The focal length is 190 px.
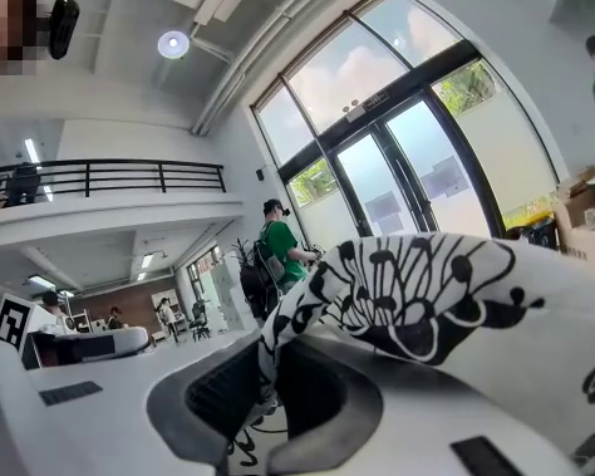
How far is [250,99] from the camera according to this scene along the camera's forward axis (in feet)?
10.789

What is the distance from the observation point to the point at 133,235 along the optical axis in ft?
9.086

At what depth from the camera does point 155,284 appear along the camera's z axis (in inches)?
219.56

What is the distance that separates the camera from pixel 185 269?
5.780 m

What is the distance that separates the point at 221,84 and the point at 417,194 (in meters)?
3.795

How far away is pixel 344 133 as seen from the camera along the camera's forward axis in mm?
2495

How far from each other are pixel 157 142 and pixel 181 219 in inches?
73.40

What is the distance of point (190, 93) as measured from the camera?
11.250ft

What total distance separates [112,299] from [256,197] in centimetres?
604.0

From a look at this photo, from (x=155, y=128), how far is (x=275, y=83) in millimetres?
2652

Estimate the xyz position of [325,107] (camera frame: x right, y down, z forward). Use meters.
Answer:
(0.484, -2.033, 2.637)

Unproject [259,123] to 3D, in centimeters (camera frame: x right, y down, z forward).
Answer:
(-72.2, -230.0, 340.6)

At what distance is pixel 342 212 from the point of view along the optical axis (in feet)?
9.177

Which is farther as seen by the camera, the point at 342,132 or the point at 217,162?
the point at 217,162

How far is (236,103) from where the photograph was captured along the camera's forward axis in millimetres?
3304

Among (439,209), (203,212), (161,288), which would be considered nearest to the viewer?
(439,209)

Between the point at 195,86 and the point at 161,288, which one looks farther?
the point at 161,288

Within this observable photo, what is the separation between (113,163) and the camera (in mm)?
2178

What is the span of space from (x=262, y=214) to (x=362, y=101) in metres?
2.373

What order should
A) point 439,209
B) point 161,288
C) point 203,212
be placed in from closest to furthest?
1. point 439,209
2. point 203,212
3. point 161,288

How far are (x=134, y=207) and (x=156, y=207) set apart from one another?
1.072 feet

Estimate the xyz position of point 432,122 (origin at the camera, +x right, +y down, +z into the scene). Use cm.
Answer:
(163.1, -134.7, 183.8)

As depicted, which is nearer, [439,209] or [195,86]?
[439,209]
